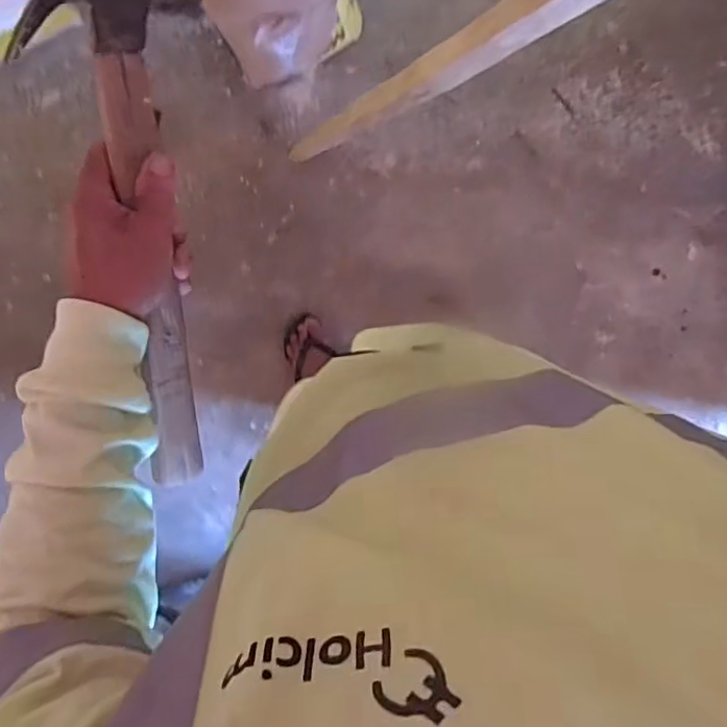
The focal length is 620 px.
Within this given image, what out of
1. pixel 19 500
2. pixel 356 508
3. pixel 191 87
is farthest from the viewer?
pixel 191 87

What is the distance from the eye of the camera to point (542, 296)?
53.23 inches

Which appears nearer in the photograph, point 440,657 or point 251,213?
point 440,657

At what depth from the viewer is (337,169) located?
4.191ft

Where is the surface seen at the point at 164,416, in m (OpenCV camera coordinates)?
(-0.144, 0.038, 0.443)

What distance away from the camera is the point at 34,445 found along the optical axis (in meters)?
0.359

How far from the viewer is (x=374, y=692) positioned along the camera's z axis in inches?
8.06

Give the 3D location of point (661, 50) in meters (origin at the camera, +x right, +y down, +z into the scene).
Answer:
(0.634, -0.669, 1.317)

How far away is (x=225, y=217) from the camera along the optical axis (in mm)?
1319

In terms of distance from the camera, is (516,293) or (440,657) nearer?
(440,657)

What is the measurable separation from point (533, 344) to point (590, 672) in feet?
3.913

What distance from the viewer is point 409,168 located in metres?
1.307

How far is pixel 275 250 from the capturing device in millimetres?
1309

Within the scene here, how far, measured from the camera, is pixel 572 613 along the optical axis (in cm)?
22.0

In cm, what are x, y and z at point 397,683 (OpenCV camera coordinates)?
(1.1, 10.2, 20.6)

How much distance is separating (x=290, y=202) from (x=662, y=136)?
31.19 inches

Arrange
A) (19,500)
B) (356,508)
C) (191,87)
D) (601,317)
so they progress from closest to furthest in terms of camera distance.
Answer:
(356,508) < (19,500) < (191,87) < (601,317)

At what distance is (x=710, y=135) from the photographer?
131.1 cm

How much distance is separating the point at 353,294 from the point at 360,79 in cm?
45.0

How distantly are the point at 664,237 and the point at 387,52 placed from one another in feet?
2.333

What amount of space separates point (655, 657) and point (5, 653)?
0.288 metres

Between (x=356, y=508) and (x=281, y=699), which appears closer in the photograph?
(x=281, y=699)

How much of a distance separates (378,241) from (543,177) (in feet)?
1.240
